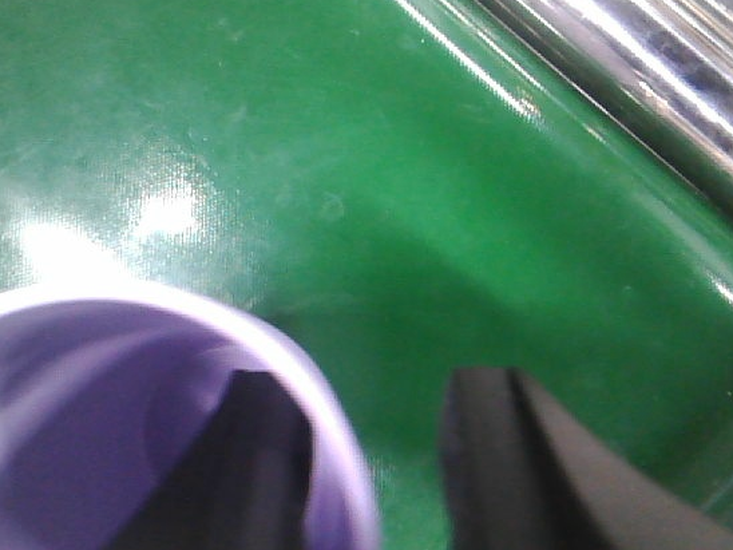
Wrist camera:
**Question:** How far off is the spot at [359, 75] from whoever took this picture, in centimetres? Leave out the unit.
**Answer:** 18.5

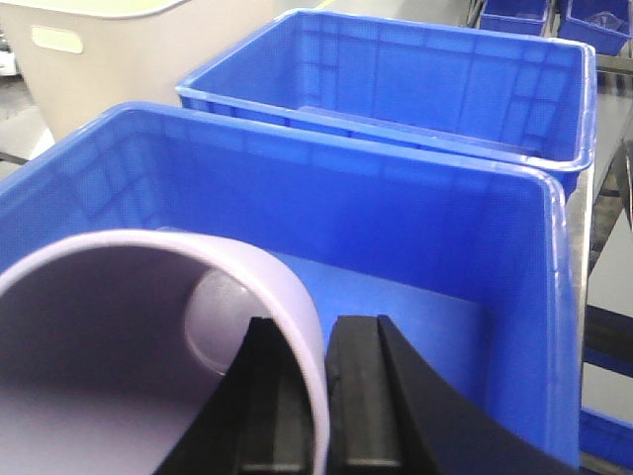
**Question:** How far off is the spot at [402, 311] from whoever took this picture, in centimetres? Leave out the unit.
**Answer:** 47.9

